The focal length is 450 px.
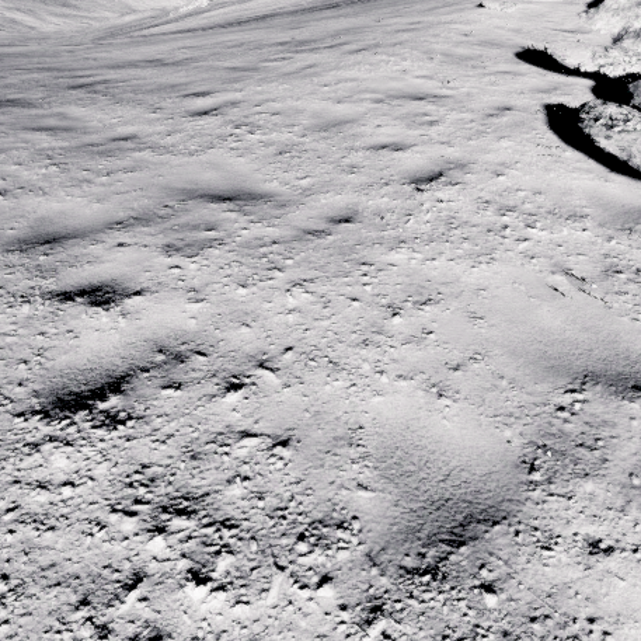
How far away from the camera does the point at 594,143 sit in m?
5.27

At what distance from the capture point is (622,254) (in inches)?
162

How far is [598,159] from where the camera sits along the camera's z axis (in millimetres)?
5500

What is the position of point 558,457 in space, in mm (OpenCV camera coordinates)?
(1372, 782, 2516)

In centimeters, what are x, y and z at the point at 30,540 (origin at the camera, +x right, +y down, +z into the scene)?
(-133, 101, 222)

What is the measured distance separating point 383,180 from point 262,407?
3.41 metres

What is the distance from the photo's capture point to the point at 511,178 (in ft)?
16.7

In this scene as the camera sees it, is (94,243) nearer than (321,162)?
Yes

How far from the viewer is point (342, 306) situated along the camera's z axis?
3469 mm

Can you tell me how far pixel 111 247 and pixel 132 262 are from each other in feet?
1.26

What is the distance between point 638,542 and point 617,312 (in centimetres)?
193

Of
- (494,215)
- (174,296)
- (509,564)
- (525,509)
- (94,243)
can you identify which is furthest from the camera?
(494,215)

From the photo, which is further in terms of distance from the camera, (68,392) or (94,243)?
(94,243)

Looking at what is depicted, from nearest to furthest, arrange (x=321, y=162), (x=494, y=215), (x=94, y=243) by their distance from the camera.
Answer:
(x=94, y=243) → (x=494, y=215) → (x=321, y=162)

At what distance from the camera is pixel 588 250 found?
415cm

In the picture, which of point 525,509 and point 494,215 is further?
point 494,215

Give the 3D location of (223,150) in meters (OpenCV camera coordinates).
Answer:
(-1.30, -2.33, 6.12)

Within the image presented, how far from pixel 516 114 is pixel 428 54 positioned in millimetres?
3405

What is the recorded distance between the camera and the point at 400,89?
24.4 feet

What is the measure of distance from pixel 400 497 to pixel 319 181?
153 inches

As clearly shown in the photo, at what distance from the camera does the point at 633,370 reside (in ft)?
9.85

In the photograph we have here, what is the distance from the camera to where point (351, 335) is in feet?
10.6

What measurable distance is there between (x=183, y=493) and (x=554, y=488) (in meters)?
1.96
